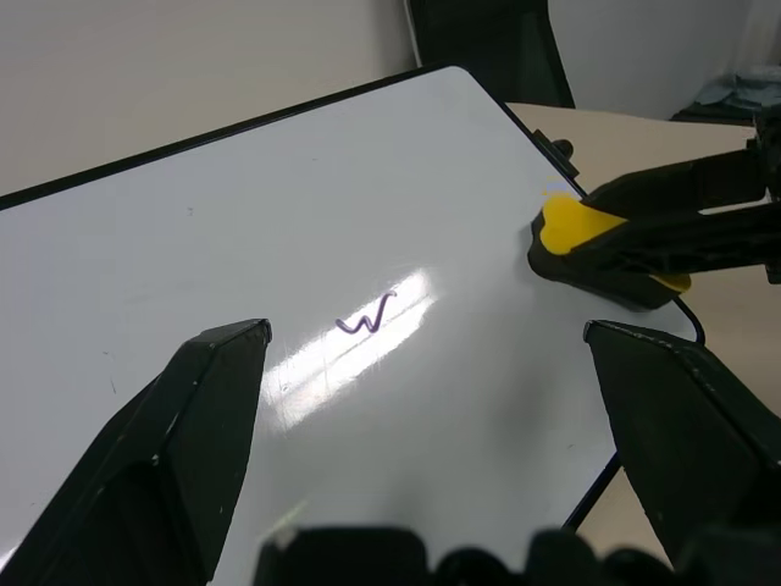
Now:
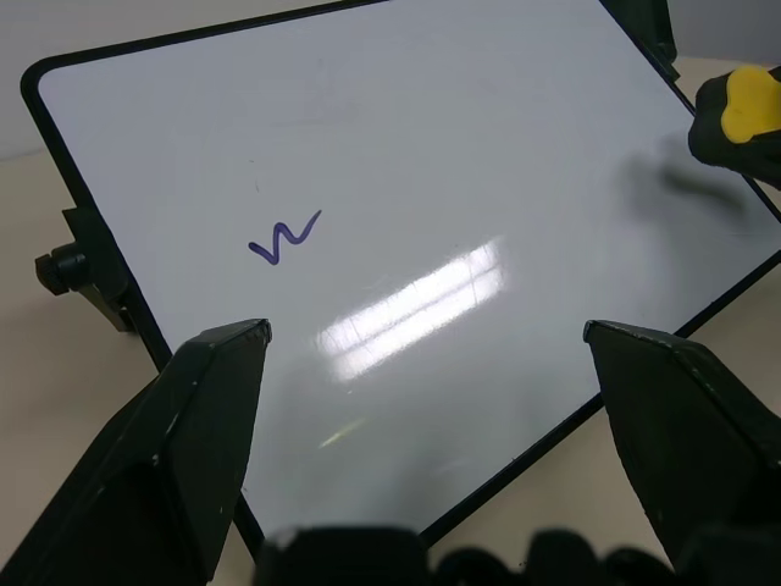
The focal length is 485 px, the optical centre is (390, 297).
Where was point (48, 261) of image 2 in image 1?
out of view
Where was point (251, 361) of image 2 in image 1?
on the gripper
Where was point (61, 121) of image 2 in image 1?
out of view
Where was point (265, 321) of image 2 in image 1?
on the gripper
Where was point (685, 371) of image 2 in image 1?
on the gripper
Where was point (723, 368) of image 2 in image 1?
on the gripper
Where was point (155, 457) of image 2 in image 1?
on the gripper
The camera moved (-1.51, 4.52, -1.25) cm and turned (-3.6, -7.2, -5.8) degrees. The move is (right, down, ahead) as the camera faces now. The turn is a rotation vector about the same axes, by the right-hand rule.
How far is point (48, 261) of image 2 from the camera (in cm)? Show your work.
Same point in image 1: out of view, so can't triangulate
Depth ~ 13.7 cm
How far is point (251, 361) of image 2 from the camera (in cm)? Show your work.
Same point in image 1: it moves with the camera, so can't triangulate
Depth ~ 9.5 cm
